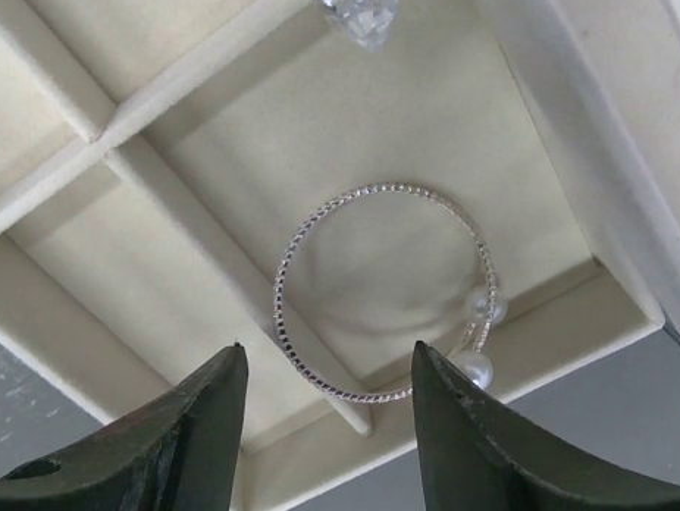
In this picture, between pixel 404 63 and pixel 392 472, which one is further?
pixel 392 472

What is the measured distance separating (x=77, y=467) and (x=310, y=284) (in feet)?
0.298

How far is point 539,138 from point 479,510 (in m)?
0.094

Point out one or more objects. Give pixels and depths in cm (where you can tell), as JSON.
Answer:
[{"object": "cream compartmented drawer", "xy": [168, 218], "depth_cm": 12.4}, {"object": "thin silver bangle hoop", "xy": [379, 291]}]

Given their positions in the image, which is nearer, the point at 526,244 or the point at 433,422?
the point at 433,422

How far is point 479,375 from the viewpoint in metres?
0.151

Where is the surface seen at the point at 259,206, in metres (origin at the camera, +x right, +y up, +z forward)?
(-0.020, 0.012, 0.146)

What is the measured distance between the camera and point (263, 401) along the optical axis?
176mm

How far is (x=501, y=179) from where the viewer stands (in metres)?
0.147

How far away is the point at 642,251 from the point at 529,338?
5.4cm

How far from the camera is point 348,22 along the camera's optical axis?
0.079 metres

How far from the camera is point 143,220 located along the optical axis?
0.474 feet

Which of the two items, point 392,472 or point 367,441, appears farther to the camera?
point 392,472

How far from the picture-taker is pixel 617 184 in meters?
0.097

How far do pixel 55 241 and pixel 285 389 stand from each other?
0.252ft

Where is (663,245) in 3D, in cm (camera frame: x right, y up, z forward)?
(5.5, 0.2, 9.7)

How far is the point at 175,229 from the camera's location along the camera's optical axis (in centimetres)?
12.5

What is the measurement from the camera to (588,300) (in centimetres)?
15.8
